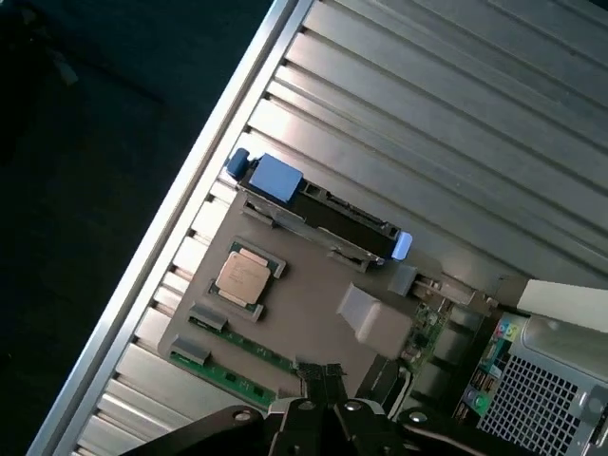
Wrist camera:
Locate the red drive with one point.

red drive not found

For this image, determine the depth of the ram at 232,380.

approx. 13.7 inches

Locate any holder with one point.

304,304

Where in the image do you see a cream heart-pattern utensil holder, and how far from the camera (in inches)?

can't see any cream heart-pattern utensil holder

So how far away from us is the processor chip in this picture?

approx. 13.9 inches

